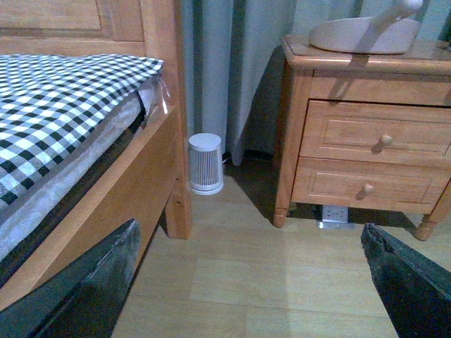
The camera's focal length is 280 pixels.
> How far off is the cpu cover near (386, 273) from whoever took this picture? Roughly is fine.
not visible
